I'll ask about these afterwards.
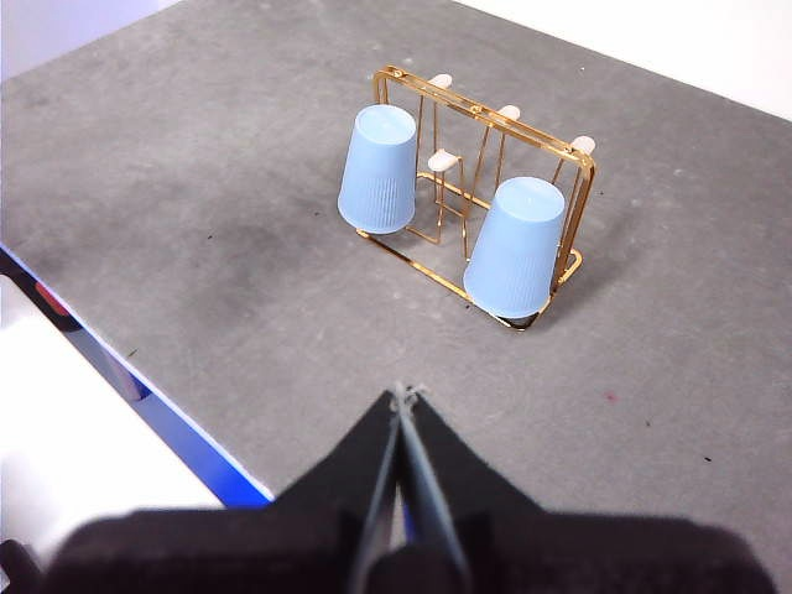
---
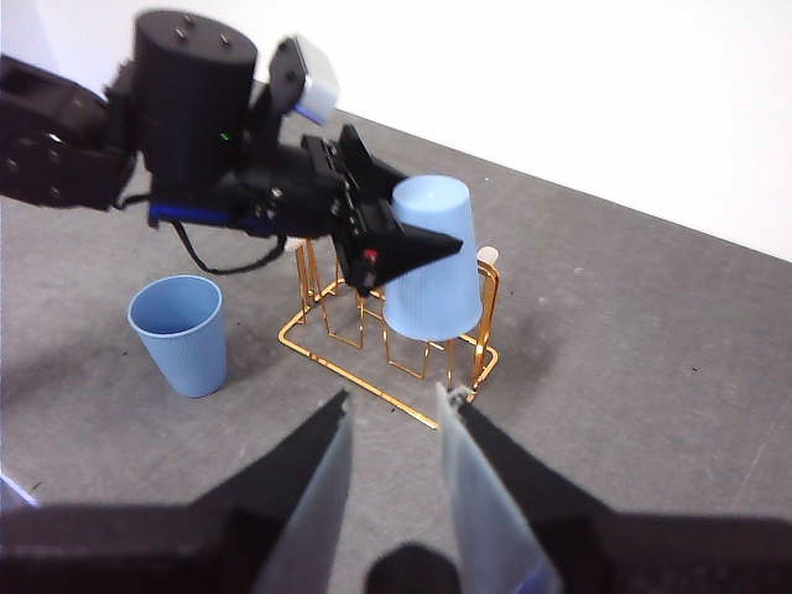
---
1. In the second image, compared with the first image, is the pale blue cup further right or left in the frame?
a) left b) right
a
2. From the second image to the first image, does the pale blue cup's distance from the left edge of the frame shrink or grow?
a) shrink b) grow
b
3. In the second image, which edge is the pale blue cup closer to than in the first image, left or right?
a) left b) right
a
